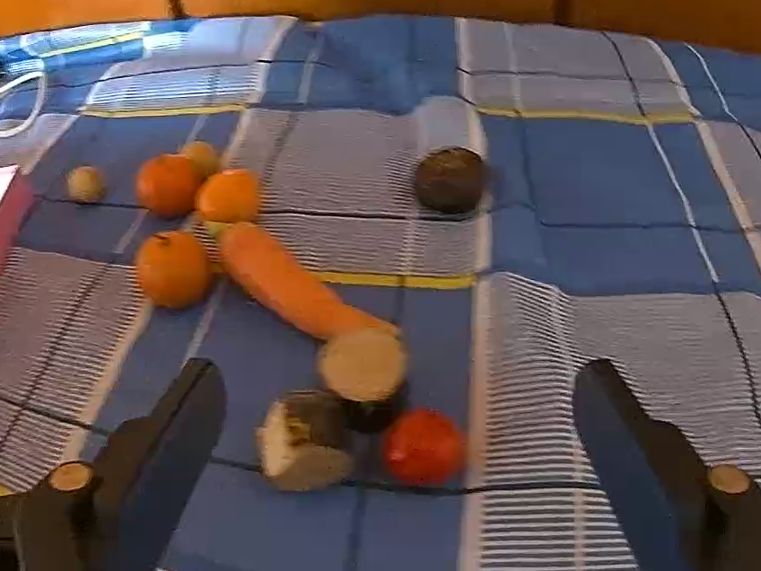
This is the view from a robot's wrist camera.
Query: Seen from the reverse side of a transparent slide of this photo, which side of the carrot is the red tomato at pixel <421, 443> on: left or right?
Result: left
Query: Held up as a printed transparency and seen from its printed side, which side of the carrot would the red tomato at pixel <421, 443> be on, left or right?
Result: right
